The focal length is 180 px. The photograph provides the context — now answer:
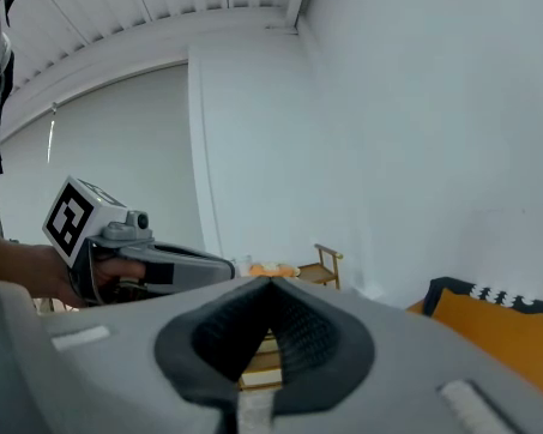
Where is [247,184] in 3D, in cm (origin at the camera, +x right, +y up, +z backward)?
(-16.7, 22.7, -123.1)

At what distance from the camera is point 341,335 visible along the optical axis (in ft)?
0.192

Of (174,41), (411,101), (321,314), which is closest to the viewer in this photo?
(321,314)

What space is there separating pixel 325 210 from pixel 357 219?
9.40 inches

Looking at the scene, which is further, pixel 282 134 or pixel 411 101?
pixel 282 134

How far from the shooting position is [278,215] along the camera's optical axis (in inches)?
49.64

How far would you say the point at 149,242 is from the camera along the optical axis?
19.0cm

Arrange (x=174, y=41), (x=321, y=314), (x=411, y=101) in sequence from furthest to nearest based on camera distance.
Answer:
(x=174, y=41) > (x=411, y=101) > (x=321, y=314)

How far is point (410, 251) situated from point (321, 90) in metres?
1.311

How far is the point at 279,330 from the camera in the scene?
0.103 meters

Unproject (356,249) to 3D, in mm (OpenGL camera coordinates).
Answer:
(615, -253, -1261)

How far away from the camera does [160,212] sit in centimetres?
130.9

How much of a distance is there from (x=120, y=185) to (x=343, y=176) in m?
1.823

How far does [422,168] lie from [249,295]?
0.934 meters

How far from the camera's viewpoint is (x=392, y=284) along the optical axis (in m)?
0.995

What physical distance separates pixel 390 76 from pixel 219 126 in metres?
1.144

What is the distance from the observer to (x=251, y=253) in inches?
49.46

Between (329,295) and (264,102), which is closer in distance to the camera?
(329,295)

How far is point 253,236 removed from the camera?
1.252 metres

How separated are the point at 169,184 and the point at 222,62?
1129 mm

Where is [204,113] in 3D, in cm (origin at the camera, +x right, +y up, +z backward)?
(-51.8, 77.4, -117.9)

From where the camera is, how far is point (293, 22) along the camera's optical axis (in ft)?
3.855
